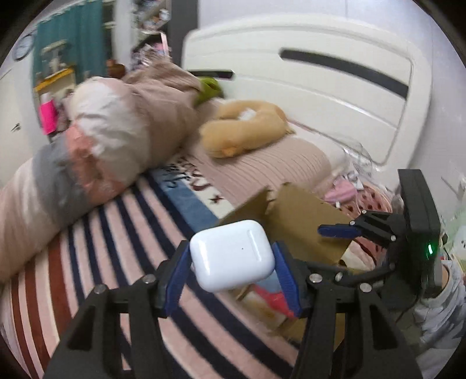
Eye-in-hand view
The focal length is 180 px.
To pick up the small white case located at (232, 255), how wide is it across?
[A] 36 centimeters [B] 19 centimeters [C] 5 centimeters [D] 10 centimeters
C
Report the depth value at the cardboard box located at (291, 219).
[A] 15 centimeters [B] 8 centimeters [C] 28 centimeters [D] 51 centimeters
C
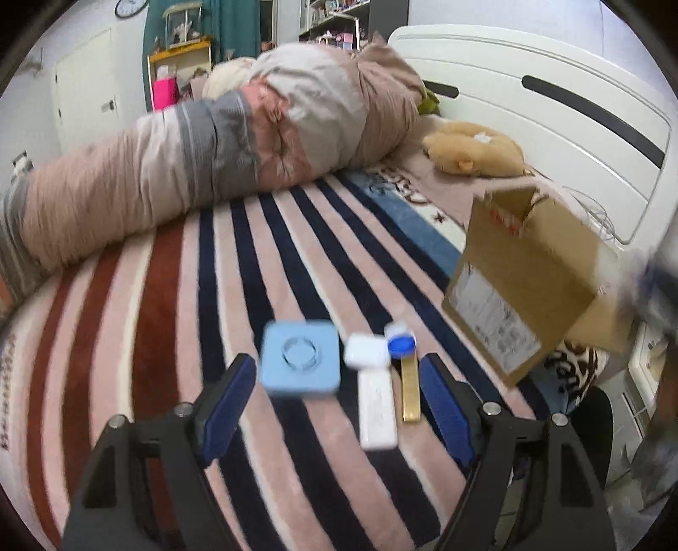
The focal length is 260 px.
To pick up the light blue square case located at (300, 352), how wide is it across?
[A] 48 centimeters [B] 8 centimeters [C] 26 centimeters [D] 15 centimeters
B
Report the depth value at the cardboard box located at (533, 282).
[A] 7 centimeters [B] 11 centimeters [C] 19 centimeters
C
